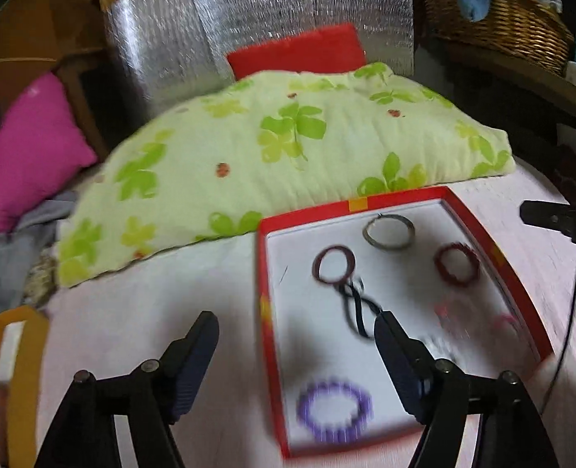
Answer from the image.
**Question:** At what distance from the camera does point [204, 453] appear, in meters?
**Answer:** 0.154 m or so.

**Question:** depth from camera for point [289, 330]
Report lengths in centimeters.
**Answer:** Estimated at 23.0 cm.

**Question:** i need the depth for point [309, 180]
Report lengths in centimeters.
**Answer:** It's 31.7 cm away.

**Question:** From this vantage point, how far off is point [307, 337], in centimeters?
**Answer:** Roughly 22.1 cm from the viewpoint.

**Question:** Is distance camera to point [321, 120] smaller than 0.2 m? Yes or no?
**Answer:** no

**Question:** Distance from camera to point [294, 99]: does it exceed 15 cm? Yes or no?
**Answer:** yes

